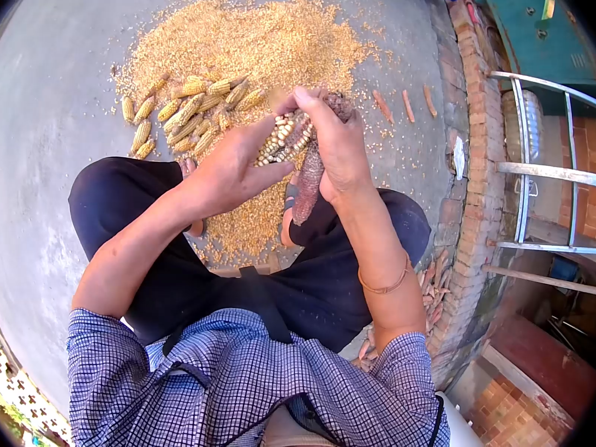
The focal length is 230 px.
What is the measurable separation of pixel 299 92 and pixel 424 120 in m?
0.82

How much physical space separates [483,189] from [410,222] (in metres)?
0.85

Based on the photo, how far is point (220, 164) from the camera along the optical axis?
0.646 ft

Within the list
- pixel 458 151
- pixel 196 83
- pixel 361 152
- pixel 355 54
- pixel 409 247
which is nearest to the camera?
pixel 361 152

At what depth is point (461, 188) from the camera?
87.4cm

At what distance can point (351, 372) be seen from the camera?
0.868 ft

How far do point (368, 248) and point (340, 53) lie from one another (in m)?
0.75

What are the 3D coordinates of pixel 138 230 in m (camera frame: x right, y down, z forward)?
(-0.157, 0.007, 0.187)

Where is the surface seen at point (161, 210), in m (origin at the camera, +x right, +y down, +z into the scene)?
(-0.129, -0.012, 0.189)

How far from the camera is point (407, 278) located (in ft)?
0.86

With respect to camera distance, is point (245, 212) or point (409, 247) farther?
point (245, 212)

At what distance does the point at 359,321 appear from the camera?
1.174 ft

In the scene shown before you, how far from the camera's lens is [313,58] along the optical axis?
1.985ft

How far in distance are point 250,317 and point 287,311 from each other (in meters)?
0.06

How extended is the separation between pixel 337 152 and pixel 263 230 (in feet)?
1.91

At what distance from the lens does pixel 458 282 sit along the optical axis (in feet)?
2.93

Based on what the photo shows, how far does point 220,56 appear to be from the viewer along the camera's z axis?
565 millimetres

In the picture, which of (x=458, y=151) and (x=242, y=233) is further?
(x=458, y=151)

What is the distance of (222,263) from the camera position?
740 millimetres

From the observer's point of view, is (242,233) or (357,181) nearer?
(357,181)

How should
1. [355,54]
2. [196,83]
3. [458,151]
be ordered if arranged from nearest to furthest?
[196,83], [355,54], [458,151]

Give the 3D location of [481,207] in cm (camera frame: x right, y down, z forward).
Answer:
(83.3, -7.1, 79.3)

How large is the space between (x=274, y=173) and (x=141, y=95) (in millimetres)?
692
